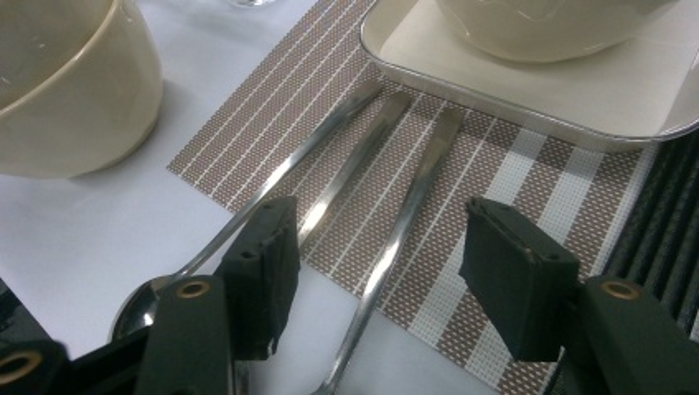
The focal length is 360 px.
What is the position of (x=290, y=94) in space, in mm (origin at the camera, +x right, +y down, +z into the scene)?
(-33, -58, 201)

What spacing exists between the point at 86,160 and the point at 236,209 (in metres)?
0.083

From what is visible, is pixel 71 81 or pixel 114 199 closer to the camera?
pixel 71 81

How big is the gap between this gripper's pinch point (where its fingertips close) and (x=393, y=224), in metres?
0.042

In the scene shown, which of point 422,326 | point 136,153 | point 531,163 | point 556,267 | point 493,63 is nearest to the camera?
point 556,267

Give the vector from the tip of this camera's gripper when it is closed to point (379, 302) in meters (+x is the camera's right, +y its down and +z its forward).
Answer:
(0.003, 0.034, 0.027)

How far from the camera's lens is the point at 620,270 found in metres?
0.123

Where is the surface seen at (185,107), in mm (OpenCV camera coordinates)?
(-98, -54, 214)

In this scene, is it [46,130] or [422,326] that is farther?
[46,130]

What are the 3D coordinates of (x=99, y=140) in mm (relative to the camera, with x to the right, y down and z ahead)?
(-123, -28, 175)

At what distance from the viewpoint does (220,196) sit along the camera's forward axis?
0.585ft

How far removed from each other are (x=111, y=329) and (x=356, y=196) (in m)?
0.119

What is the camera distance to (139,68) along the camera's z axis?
176mm

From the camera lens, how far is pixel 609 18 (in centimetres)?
12.5

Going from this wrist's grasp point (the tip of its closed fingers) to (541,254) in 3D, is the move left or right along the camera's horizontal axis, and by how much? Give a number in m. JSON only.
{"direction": "right", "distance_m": 0.028}

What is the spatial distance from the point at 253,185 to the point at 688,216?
0.177 meters

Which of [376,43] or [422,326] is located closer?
[422,326]

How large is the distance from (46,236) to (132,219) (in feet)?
0.170

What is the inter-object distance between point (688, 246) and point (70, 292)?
0.258 m

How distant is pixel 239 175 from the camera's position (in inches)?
7.17

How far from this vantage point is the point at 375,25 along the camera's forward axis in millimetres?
192

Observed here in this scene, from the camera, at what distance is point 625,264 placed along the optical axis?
124 millimetres

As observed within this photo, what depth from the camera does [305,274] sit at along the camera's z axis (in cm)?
15.1

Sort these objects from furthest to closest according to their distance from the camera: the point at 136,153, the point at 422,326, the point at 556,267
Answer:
the point at 136,153, the point at 422,326, the point at 556,267

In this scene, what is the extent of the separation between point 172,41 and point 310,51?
109 mm

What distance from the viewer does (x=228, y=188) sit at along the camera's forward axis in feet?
0.591

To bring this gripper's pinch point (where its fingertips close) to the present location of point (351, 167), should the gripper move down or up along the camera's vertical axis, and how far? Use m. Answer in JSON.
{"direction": "up", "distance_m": 0.021}
